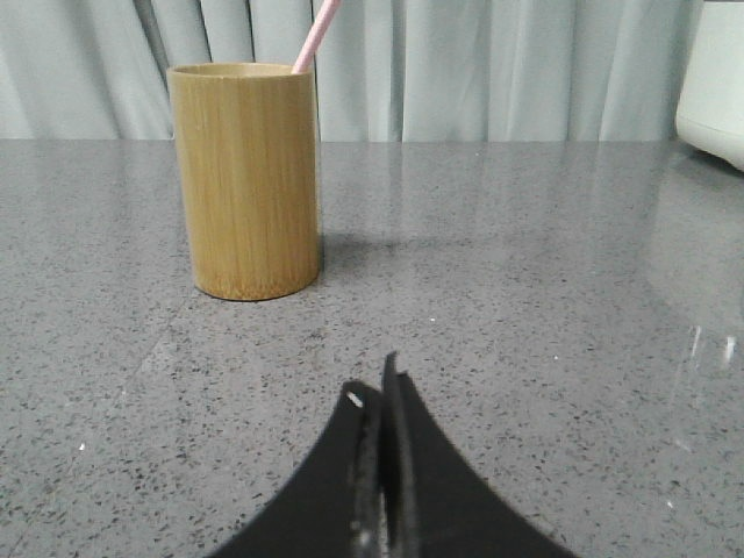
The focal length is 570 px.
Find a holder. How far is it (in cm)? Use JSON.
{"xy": [247, 181], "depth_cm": 31.6}
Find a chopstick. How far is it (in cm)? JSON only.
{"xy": [315, 35], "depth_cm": 32.4}
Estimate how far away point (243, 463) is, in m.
0.225
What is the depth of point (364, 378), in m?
0.276
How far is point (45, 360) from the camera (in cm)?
29.1
